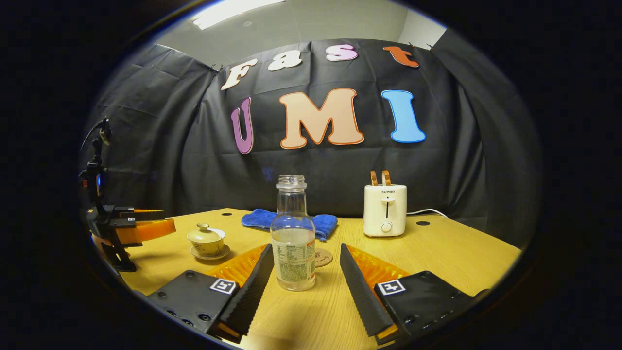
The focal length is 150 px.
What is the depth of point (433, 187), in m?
0.51
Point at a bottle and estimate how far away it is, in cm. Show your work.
Position in the image: (293, 238)
Opposite edges: (270, 233), (315, 233)
Size in pixels = 315 − 270 = 45 px
True size ≈ 5.5 cm
Depth = focal length × true size ÷ size in pixels = 150 × 5.5 ÷ 45 = 18.3 cm
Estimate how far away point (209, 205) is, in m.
0.89
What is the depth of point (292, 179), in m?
0.20
